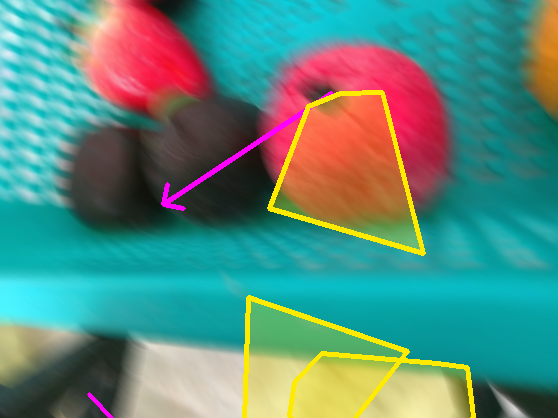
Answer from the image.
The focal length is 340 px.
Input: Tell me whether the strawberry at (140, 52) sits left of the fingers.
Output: yes
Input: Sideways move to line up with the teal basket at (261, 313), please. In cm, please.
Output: Estimate: 0.5cm to the left.
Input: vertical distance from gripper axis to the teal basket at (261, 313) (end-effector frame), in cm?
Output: I'd say 3.0cm up.
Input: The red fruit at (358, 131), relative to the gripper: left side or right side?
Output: For the red fruit at (358, 131), it's right.
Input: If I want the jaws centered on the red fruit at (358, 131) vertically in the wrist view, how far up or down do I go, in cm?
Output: Should be 4.8cm up.
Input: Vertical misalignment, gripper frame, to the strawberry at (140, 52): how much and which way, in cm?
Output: Looks like 6.9cm up.
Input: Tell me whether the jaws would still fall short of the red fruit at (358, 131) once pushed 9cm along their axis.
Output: no
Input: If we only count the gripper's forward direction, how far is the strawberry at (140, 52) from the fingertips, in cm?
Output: The strawberry at (140, 52): 12.3cm.
